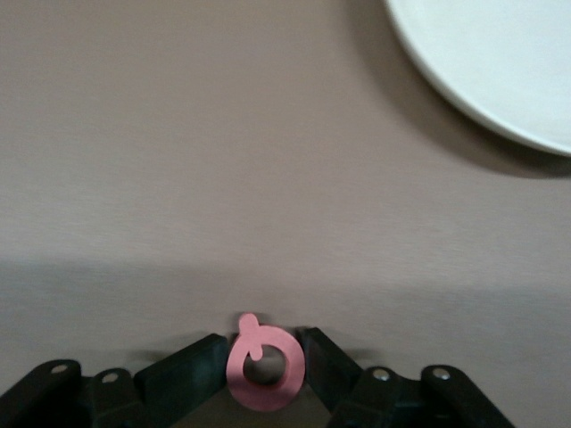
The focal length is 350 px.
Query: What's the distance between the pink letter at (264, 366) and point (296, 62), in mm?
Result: Roughly 142 millimeters
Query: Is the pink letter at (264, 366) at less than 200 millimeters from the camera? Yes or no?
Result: Yes
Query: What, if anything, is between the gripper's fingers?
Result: A small pink ring-shaped piece, like a letter
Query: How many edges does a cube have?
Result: Twelve edges
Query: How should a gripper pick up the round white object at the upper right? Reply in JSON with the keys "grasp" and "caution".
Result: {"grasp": "pinch it by the rim and keep it level", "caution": "use gentle force and set it down softly, as it may be breakable"}
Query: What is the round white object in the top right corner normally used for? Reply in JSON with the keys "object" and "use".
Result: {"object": "white plate", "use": "holding or serving food"}
